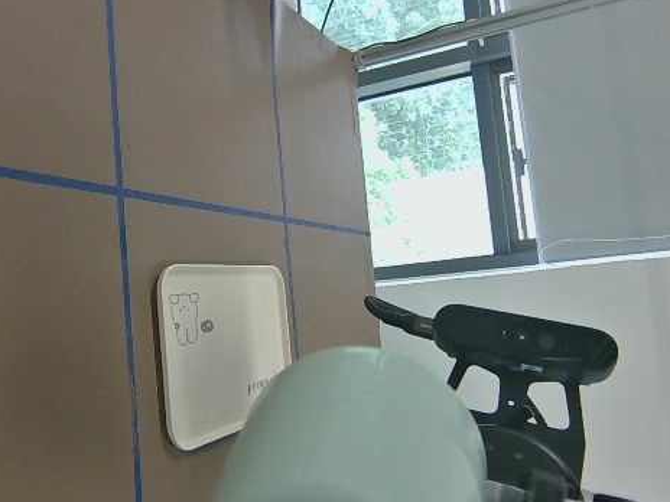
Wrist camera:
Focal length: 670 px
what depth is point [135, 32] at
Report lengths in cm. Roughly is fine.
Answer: Its depth is about 79 cm.
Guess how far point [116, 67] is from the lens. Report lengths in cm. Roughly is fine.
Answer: Roughly 75 cm from the viewpoint.
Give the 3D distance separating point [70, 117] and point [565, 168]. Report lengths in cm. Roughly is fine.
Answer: Somewhere around 194 cm.
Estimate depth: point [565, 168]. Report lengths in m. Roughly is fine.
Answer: Somewhere near 2.31 m.
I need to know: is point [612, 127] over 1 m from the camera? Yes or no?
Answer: yes
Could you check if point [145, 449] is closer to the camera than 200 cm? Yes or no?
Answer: yes
